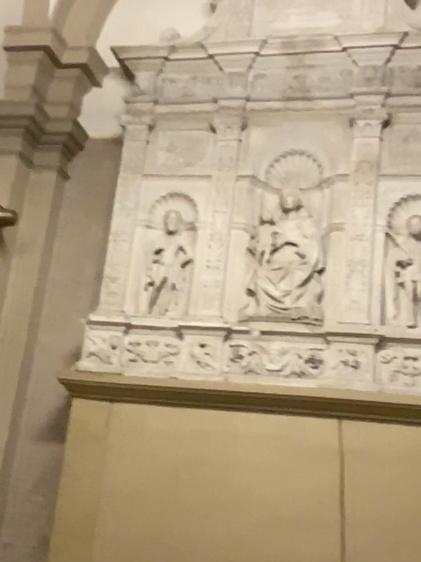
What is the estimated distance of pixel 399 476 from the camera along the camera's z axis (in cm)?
435

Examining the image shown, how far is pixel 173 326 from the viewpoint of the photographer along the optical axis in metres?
4.90

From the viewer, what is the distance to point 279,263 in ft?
16.1

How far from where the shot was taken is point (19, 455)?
4945mm

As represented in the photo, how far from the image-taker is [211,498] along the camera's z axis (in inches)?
178

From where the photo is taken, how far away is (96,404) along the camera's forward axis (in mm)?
4789

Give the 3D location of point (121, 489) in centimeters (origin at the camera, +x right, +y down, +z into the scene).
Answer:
(-45, 106, 462)

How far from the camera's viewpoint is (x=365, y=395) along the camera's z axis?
4.44 metres

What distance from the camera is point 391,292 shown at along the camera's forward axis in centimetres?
472

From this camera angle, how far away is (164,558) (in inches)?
176
